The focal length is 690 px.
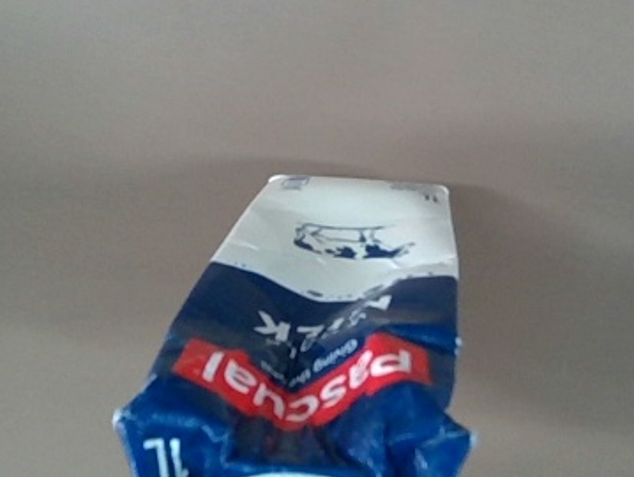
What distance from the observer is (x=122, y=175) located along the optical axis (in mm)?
346

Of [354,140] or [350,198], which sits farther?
[354,140]

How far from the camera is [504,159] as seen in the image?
12.42 inches

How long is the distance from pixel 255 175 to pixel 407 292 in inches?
7.68

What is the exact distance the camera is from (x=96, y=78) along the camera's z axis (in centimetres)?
33.2

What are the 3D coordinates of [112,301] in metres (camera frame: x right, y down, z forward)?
(-0.109, 0.034, 0.370)

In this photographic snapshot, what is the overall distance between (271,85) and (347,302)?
192 millimetres

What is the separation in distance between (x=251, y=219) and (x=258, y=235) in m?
0.014

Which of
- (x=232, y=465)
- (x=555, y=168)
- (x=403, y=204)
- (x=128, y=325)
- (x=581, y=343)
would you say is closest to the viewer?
(x=232, y=465)

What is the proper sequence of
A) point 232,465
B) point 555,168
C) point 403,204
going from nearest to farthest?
point 232,465 → point 403,204 → point 555,168

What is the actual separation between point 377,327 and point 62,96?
26.1 centimetres

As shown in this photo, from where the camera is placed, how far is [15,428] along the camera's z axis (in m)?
0.408

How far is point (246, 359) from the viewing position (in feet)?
0.412

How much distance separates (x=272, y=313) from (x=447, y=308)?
0.037 m

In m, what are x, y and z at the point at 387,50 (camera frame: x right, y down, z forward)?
(0.032, -0.085, 0.308)

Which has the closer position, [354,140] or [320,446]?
[320,446]

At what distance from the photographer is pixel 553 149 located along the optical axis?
311mm

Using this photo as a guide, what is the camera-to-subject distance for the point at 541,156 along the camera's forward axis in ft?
1.024

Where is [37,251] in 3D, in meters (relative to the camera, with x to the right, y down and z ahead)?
(-0.147, 0.007, 0.367)

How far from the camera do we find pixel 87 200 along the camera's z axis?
1.159ft

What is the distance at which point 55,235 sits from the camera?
363 mm

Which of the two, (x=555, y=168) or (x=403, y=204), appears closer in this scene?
(x=403, y=204)

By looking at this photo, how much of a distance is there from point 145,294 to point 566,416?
23.1 cm
